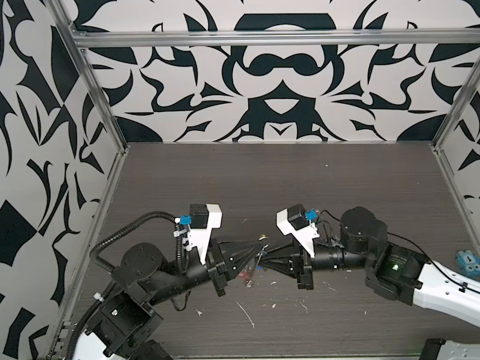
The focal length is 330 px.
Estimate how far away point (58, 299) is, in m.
0.904
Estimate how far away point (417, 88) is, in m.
1.100
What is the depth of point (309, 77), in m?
1.064
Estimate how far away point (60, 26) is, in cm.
90.1
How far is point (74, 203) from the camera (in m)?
1.001
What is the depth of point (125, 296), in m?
0.525
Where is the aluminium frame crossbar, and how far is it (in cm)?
(76, 36), 92.7 cm
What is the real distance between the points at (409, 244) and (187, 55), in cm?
79.1
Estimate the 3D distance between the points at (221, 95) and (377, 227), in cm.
77.9
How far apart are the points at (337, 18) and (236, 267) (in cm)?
73.6
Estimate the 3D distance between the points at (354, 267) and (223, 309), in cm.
43.2
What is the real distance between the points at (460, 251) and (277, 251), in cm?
63.9
